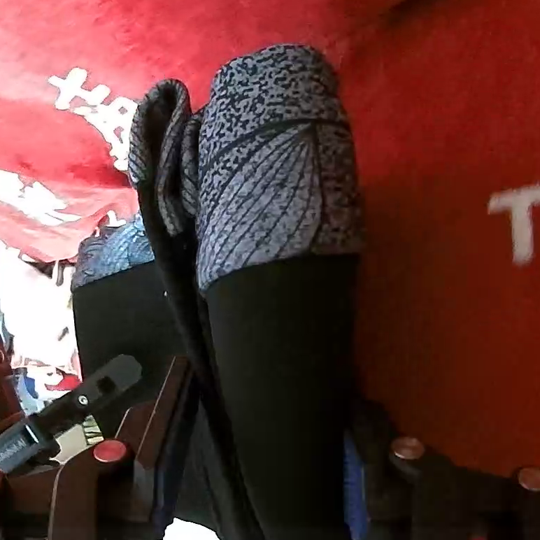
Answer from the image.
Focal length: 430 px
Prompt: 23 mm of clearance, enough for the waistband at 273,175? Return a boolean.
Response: false

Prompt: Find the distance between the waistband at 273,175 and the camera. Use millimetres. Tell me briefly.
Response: The camera sees the waistband at 273,175 at a depth of 85 mm.

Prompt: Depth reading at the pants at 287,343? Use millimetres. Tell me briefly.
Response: The estimated depth of the pants at 287,343 from the camera is 88 mm.

